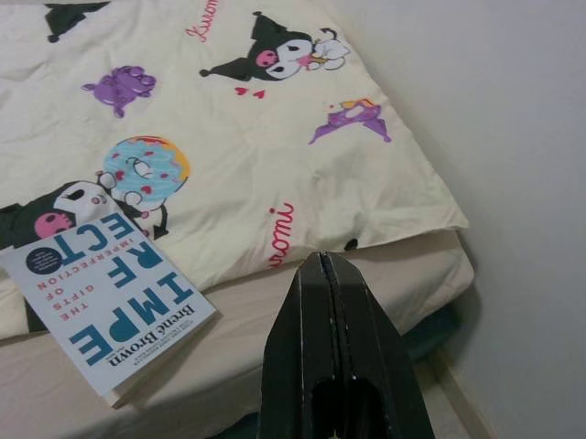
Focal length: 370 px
Is the point at (127, 57) at less than 40 cm from the camera?
No.

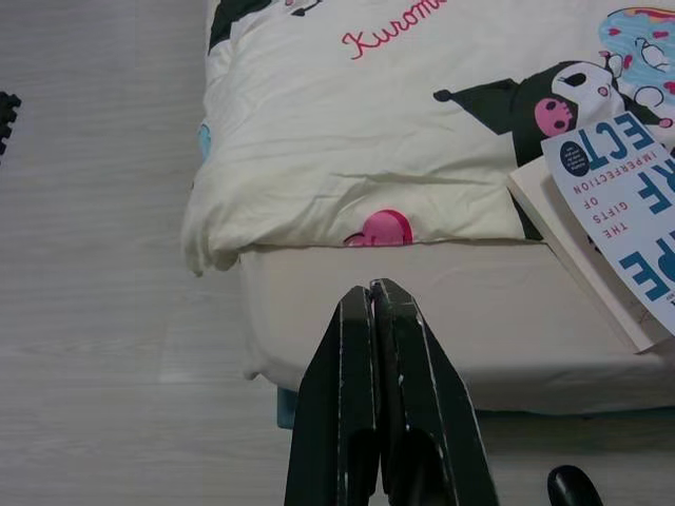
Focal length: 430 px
Is the white paperback book located at (622, 200) at less than 80 cm from the camera?
Yes.

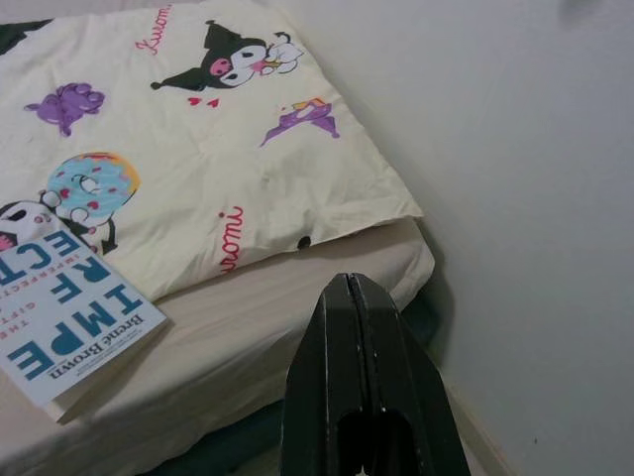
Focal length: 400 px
Is the book located at (64, 317) at less than 70 cm from the camera?
Yes.

